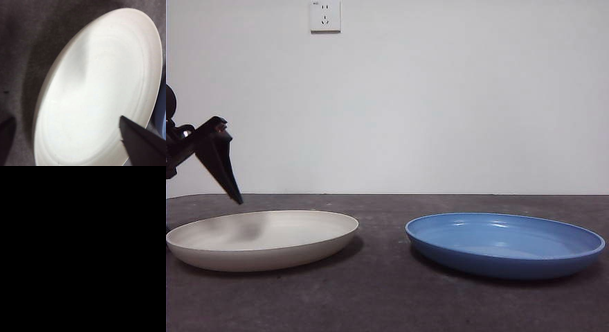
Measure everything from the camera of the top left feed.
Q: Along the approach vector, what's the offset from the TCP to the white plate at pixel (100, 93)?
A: Depth-wise, along the approach, the white plate at pixel (100, 93) lies in front of the fingers by 7cm.
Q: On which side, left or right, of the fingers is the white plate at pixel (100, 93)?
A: In the photo, the white plate at pixel (100, 93) is found to the right of the gripper.
